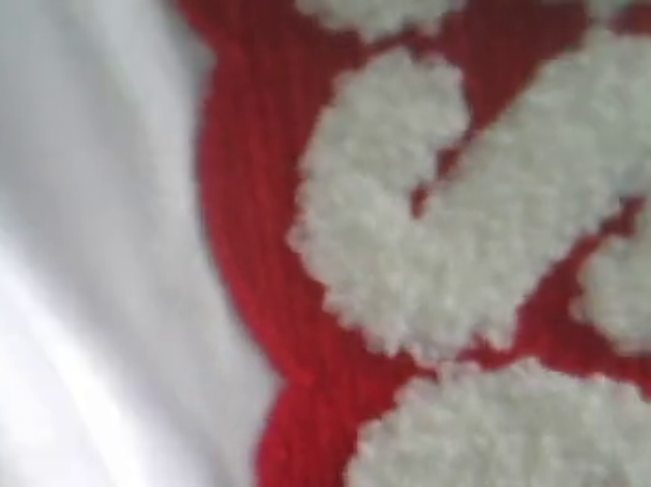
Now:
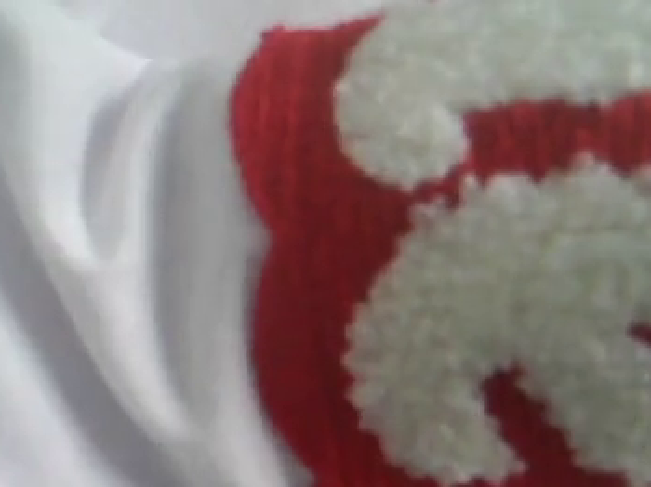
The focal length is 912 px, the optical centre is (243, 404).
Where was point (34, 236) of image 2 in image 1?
out of view
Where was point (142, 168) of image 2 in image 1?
out of view
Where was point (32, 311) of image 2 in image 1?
out of view
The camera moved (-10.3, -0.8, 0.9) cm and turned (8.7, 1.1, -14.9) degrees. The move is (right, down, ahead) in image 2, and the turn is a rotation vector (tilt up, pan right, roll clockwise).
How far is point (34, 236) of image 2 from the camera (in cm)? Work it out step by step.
Match in image 1: out of view, so can't triangulate
Estimated depth ≈ 10.4 cm
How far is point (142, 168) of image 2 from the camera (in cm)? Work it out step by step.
Match in image 1: out of view, so can't triangulate
Estimated depth ≈ 10.5 cm
